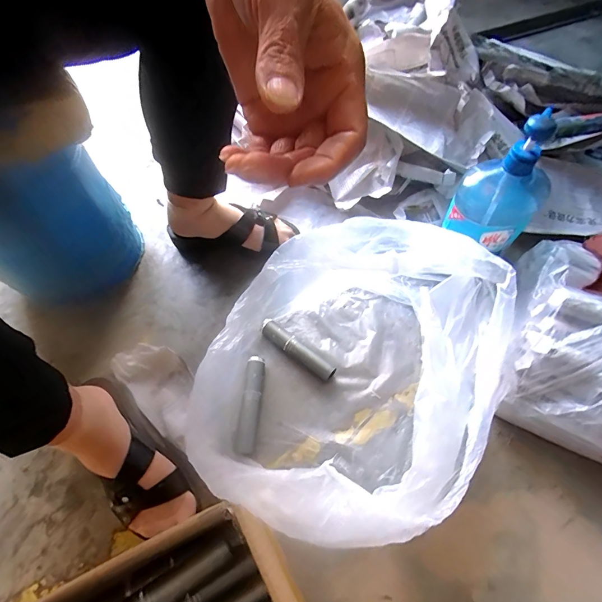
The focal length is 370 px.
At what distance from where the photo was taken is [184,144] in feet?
1.58

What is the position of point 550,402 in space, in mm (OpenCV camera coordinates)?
(300, 122, 439)

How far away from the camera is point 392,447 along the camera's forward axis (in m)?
0.50

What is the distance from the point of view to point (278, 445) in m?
0.50

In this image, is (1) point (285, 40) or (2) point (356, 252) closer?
(1) point (285, 40)

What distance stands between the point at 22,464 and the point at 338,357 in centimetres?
45.6

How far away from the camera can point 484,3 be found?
95.6 cm

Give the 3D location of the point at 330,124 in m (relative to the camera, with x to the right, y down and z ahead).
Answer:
(0.015, -0.092, 0.192)

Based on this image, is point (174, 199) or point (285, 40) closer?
point (285, 40)

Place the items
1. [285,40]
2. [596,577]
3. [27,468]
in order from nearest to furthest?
[285,40] < [596,577] < [27,468]

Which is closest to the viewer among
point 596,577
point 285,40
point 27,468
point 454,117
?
point 285,40

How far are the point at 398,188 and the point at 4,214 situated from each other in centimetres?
57.6

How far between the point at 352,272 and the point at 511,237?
237mm

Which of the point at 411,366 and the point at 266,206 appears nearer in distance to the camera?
the point at 411,366

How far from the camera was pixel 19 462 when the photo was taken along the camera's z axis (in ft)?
1.61

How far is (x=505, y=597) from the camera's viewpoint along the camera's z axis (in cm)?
40.8

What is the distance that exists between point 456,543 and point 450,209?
43.4 centimetres

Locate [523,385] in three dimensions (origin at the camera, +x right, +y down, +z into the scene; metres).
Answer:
(0.275, 0.104, 0.452)

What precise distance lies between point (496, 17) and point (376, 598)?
123.0 centimetres

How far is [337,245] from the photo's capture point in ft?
1.56

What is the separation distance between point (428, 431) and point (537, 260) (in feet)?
1.07

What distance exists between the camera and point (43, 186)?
1.564 feet

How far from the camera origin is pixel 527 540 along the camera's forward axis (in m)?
0.43
